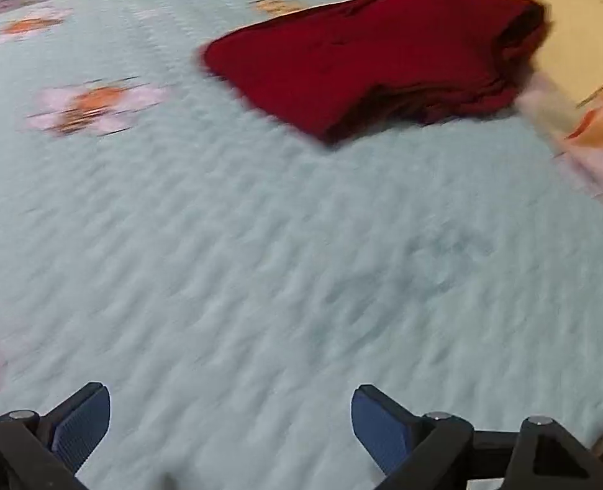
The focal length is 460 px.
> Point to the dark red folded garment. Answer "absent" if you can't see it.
(375, 56)
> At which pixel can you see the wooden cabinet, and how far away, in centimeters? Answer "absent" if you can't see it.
absent
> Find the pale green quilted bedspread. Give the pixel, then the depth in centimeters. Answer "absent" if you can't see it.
(232, 248), 25.1 centimetres
